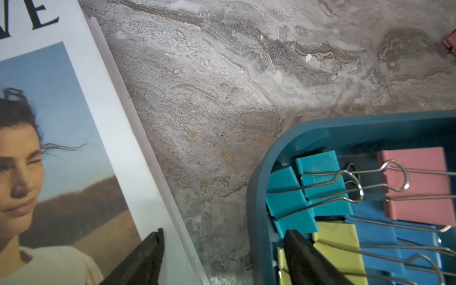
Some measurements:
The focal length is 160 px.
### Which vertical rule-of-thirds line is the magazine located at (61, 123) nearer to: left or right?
Left

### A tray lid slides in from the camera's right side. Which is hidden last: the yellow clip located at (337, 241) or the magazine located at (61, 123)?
The magazine

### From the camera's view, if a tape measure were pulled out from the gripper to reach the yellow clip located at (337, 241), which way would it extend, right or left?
Right

